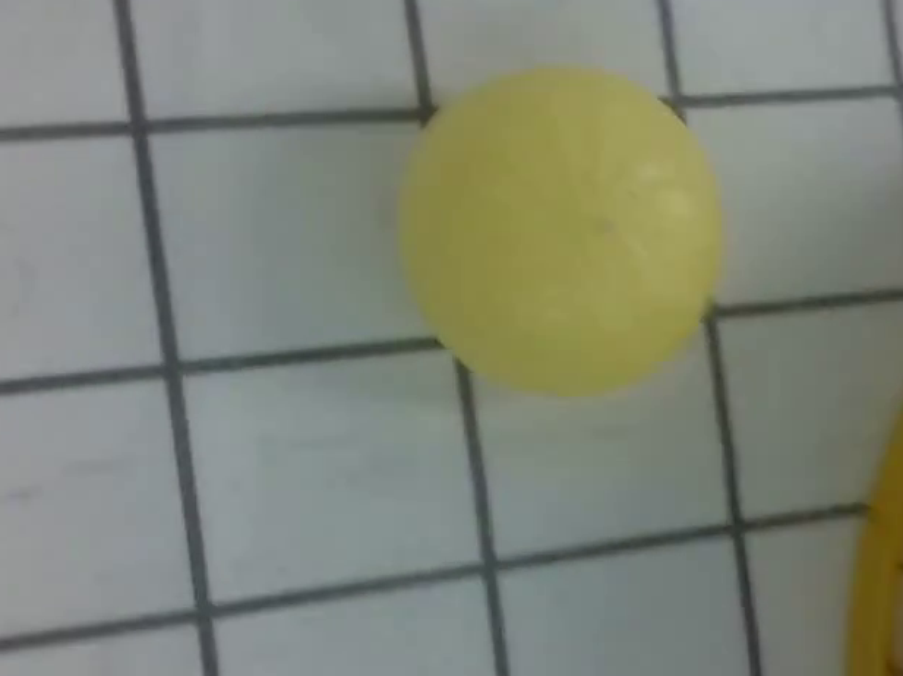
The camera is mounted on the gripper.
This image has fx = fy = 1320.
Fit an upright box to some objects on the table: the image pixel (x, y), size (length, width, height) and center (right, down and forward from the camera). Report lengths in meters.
yellow plastic object: [561, 227], [0.053, 0.051, 0.041], [0.017, -0.016, 0.235] m

